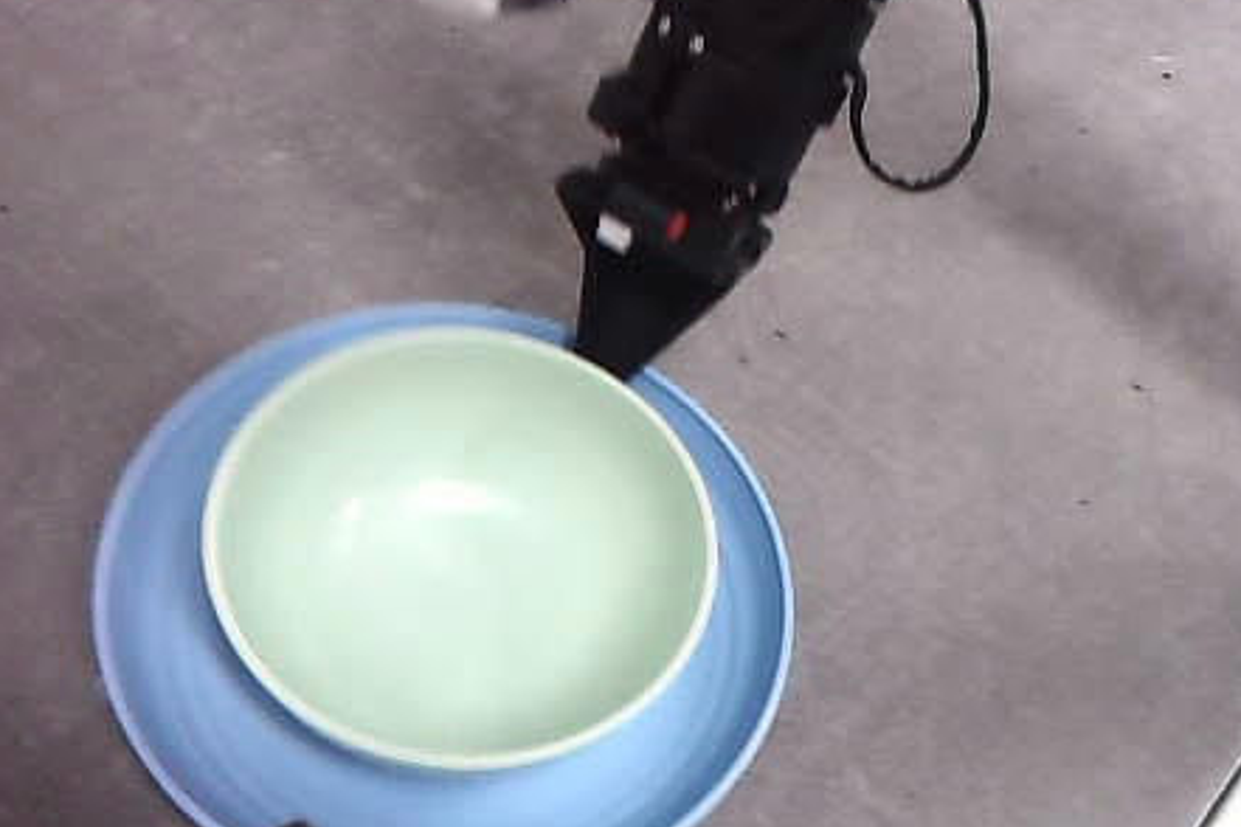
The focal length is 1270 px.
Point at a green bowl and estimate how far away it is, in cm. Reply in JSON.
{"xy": [462, 530], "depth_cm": 43.2}
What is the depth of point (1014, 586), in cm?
50.0
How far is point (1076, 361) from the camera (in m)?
0.585
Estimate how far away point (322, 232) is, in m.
0.533
